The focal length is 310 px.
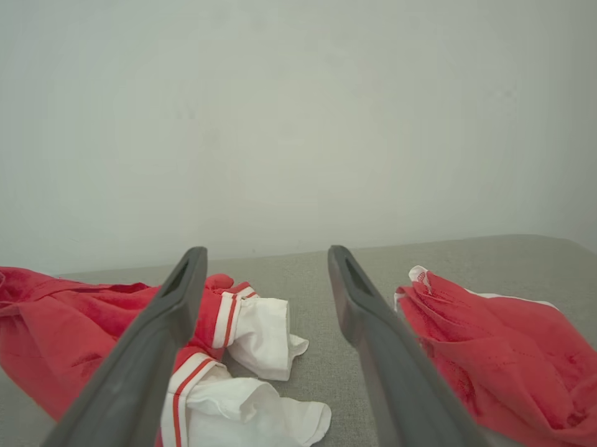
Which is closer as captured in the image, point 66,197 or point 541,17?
point 541,17

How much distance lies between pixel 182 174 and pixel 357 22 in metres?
0.43

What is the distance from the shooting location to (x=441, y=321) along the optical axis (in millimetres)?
241

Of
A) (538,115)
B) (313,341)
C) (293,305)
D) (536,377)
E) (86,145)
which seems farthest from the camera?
(86,145)

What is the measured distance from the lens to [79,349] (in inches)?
8.24

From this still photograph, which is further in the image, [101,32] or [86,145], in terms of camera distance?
[86,145]

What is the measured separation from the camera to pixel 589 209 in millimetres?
606

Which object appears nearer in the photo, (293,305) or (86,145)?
(293,305)

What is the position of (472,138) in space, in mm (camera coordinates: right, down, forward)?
(310, -152, 564)

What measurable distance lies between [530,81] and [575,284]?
347 mm

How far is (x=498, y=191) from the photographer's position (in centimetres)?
60.2

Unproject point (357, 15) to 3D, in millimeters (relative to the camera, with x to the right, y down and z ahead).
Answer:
(95, -336, 492)

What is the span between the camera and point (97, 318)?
0.801ft

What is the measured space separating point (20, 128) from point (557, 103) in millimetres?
1043

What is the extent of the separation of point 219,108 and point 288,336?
0.45 meters

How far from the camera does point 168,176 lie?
62.7 cm

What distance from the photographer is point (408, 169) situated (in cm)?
59.3

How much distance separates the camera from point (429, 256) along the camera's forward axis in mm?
456

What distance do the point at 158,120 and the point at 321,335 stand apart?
1.660ft

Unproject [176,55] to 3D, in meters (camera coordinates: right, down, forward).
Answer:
(-0.219, -0.304, 0.529)

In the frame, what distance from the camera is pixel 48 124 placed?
0.60 metres

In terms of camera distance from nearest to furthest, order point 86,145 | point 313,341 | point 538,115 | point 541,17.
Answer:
point 313,341 → point 541,17 → point 538,115 → point 86,145

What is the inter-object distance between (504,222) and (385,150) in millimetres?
285
